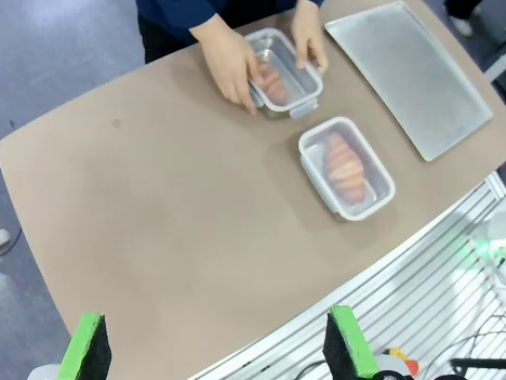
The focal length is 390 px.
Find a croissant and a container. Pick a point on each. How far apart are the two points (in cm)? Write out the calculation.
Croissant: pixel (343, 162), depth ≈ 72.4 cm
Container: pixel (380, 183), depth ≈ 72.2 cm
Gap across the image ≈ 8.5 cm
Depth gap = 72.4 − 72.2 = 0.2 cm
Straight-line distance = √(gap across the image² + depth gap²) = √(8.5² + 0.2²) = 8.5 cm
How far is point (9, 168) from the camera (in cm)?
73.0
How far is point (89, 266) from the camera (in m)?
0.687
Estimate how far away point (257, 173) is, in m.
0.752
